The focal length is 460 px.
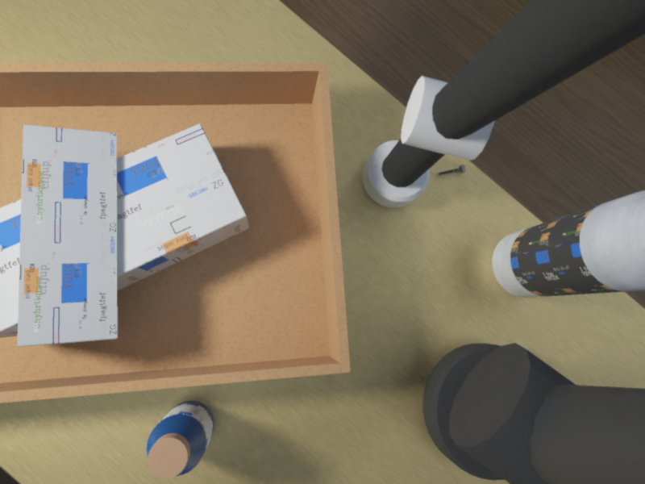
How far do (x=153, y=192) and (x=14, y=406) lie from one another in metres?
0.251

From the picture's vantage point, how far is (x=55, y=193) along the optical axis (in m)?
0.395

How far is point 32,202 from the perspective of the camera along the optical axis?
0.387m

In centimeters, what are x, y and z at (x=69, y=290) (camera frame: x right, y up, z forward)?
(-21.3, -4.1, 38.8)

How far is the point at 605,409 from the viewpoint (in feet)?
0.951

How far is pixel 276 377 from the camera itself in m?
0.407

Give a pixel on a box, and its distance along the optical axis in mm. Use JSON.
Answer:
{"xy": [68, 236], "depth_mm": 394}

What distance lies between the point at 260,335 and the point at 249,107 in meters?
0.252

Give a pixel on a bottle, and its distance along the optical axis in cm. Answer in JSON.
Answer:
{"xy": [180, 440], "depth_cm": 36.3}

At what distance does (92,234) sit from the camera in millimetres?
403

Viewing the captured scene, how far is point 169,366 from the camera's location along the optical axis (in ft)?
1.526

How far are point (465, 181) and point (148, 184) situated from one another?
34.7 cm

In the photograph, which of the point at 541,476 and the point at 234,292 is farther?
the point at 234,292

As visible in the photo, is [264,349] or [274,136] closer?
[264,349]

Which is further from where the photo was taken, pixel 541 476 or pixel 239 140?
pixel 239 140

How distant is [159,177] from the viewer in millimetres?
429

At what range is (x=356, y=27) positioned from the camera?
145.0 centimetres

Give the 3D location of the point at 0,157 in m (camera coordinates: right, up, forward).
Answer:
(-0.334, 0.087, 0.477)

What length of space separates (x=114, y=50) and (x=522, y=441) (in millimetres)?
552
